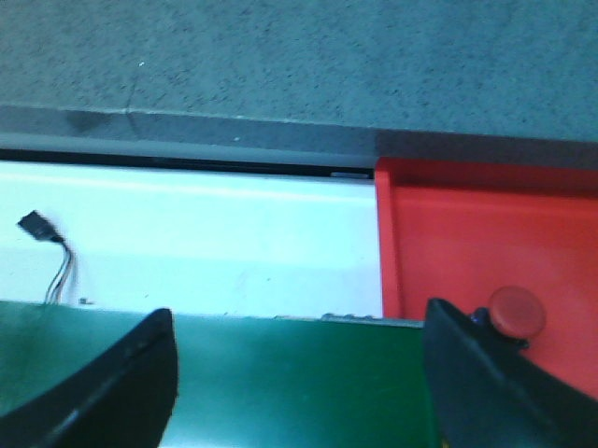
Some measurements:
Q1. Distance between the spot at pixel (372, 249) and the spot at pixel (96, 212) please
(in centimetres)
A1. Approx. 26.5 cm

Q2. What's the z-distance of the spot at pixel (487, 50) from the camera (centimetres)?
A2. Approx. 42.7 cm

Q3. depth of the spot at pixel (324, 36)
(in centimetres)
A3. Approx. 43.9 cm

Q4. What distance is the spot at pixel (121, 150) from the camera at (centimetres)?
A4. Approx. 47.0 cm

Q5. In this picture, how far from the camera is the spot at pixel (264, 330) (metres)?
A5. Approx. 0.315 m

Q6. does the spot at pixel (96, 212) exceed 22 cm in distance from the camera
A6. Yes

